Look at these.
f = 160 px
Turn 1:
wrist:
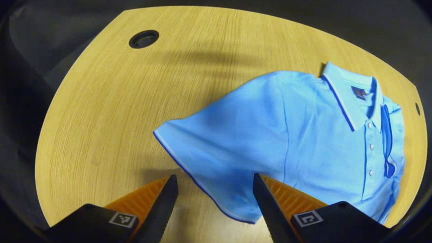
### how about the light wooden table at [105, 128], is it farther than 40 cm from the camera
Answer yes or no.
No

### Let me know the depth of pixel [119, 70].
~19.8 cm

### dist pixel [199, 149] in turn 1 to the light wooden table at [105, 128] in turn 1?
~12.3 cm

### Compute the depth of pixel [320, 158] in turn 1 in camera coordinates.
~15.4 cm

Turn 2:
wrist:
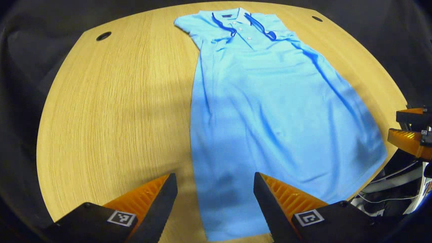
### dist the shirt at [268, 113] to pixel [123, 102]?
~23.8 cm

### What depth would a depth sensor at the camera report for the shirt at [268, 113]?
~23.1 cm

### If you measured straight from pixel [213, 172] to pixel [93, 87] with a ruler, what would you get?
~29.6 cm

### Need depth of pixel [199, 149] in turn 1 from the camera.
~16.1 cm

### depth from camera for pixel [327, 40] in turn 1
~25.0 cm

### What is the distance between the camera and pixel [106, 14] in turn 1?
~24.1 cm

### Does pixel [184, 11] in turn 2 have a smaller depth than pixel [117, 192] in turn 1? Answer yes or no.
No

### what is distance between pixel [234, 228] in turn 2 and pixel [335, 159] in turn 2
~18.6 cm

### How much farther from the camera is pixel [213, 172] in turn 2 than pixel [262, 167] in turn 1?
3.7 cm

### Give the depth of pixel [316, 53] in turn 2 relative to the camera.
~29.4 cm

